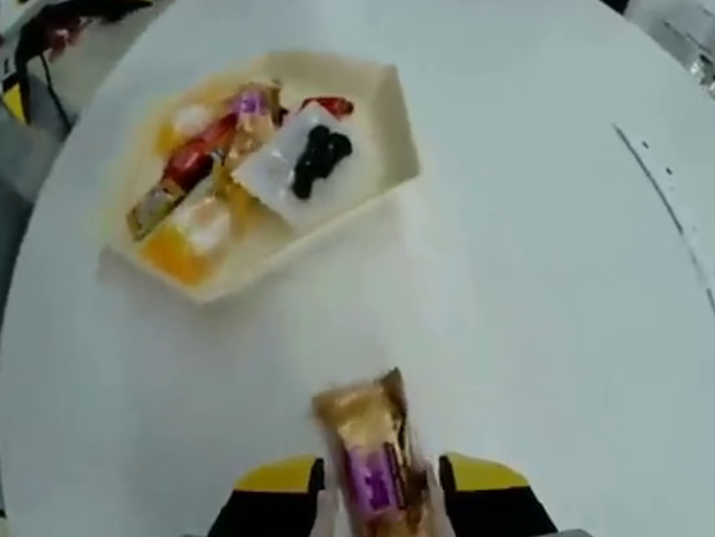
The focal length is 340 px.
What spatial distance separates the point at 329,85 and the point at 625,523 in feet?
1.134

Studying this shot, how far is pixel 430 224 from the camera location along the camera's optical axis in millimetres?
188

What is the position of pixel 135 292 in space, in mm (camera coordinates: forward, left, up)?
(175, 133, -10)

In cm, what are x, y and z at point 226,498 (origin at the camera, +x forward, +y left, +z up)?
(12.4, 6.3, -10.2)

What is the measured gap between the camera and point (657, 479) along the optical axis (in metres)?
0.109

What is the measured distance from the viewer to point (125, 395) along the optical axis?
0.147 meters

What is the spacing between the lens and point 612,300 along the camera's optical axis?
0.164 m

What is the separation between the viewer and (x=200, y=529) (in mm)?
115

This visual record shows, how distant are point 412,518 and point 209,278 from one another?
0.480 ft

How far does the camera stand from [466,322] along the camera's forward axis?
0.161 m

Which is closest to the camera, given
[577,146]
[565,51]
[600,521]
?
[600,521]

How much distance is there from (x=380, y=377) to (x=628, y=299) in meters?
0.161

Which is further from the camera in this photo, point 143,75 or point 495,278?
point 143,75

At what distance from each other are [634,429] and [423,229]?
16.7cm

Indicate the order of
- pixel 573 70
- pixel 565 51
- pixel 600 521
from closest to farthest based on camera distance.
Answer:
pixel 600 521 → pixel 573 70 → pixel 565 51

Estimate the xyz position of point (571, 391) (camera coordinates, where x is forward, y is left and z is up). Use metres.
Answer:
(0.141, -0.108, -0.060)

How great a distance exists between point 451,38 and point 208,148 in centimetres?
29.1

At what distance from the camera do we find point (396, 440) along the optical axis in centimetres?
12.5

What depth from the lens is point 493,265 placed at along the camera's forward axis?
176 mm

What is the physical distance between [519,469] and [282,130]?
0.215 meters

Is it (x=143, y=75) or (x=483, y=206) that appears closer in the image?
(x=483, y=206)

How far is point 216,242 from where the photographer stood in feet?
0.565

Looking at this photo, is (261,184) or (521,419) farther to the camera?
(261,184)
